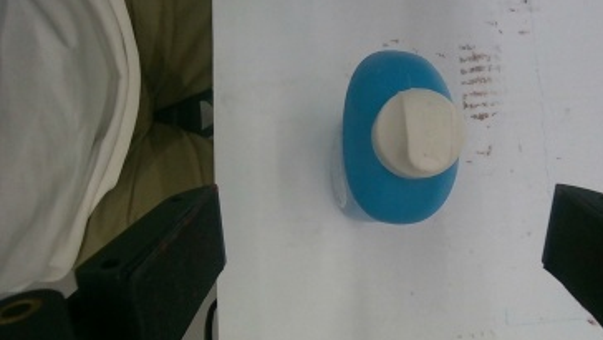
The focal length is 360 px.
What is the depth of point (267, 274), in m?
0.308
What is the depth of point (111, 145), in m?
0.367
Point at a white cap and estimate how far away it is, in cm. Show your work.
Location: (418, 136)
Edges: (373, 133), (464, 133)
Size in pixels = 464 − 373 = 91 px
True size ≈ 3.2 cm
Distance from the camera = focal length × true size / size in pixels = 360 × 3.2 / 91 = 12.7 cm
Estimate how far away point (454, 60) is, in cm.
33.6
